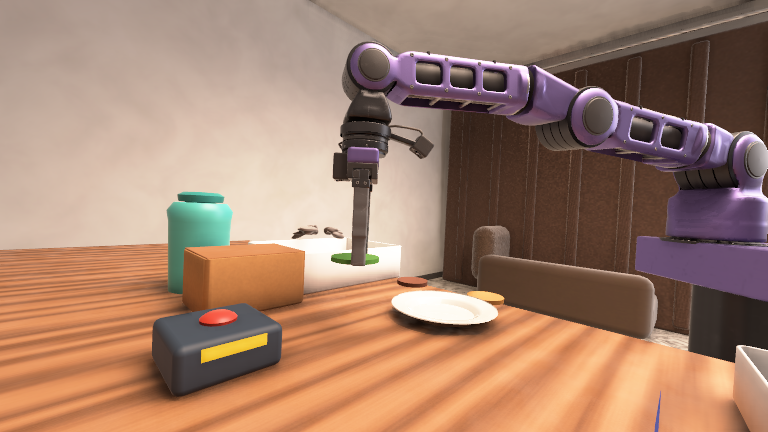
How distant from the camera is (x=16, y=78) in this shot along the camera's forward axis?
4.995 ft

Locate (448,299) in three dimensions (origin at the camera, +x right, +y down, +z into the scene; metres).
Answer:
(0.117, 0.151, 0.564)

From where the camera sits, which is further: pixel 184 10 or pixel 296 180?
pixel 296 180

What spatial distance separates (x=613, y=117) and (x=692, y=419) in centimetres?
40.4

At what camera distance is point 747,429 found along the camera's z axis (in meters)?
0.26

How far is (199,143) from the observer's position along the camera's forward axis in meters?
2.10

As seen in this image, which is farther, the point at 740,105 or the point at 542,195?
the point at 542,195

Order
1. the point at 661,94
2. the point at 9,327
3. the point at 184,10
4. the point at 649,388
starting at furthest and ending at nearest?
the point at 661,94 > the point at 184,10 > the point at 9,327 > the point at 649,388

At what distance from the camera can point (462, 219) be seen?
381.4 cm

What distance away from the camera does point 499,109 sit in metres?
0.48

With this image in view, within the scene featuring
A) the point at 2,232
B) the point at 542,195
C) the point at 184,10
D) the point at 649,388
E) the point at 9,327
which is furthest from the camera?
the point at 542,195

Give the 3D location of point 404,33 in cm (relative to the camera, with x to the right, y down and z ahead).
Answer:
(20.1, -179.3, 305.7)

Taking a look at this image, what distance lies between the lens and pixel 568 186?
9.963ft

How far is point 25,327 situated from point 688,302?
3520mm

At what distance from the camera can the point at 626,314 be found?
2313 millimetres

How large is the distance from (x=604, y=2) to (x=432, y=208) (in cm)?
250.9

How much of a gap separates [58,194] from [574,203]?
3784mm

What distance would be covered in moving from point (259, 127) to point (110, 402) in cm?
239.6

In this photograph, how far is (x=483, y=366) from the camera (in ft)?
1.14

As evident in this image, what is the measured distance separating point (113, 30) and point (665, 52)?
3940mm

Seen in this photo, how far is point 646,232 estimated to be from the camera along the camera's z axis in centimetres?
262.4

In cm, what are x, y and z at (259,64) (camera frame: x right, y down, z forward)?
(-94.4, -114.9, 236.1)
